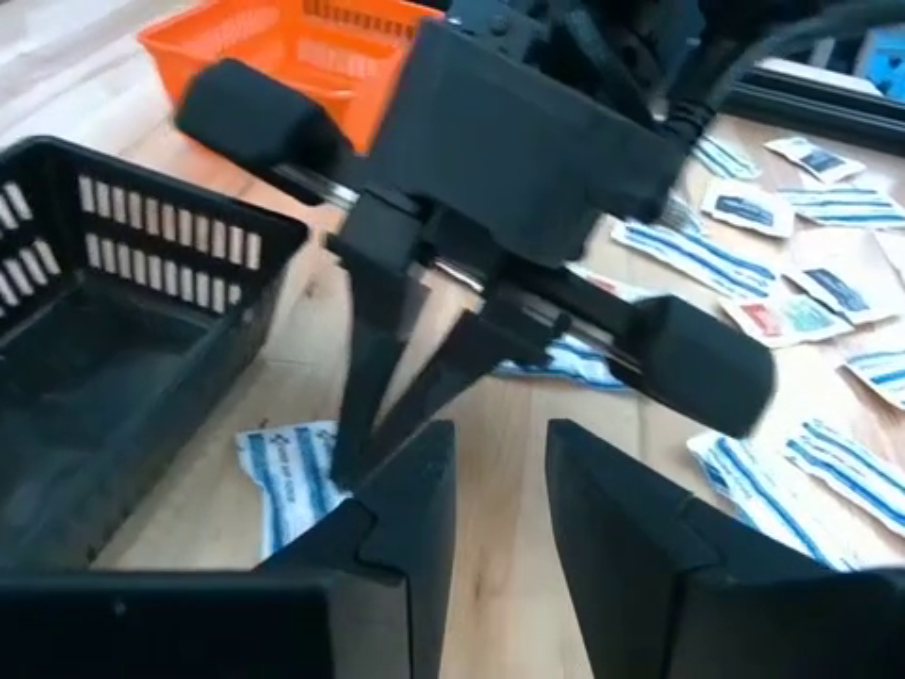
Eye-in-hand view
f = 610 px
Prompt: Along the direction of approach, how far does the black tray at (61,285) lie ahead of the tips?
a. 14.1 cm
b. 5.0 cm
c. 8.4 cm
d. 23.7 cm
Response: a

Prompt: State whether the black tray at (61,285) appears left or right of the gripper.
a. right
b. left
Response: b

